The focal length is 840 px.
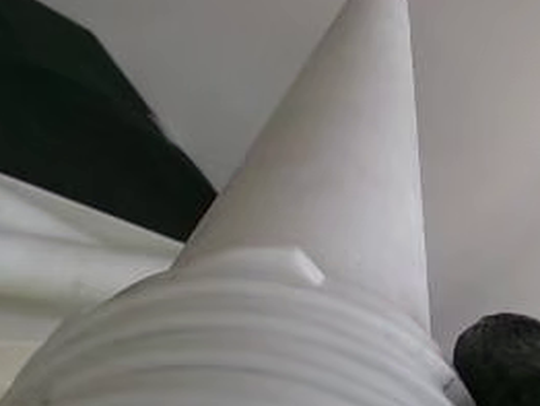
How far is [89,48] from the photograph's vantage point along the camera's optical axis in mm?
906

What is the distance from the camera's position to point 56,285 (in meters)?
0.442

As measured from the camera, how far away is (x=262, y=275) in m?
0.081

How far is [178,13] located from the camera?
0.924m

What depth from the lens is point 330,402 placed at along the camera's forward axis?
0.232ft

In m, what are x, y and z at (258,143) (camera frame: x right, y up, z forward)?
(-0.002, 0.009, 0.133)

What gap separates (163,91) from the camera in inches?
36.14

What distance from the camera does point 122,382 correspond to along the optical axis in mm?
77

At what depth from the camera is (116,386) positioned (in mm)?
76

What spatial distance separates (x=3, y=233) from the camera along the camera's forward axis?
1.386 feet
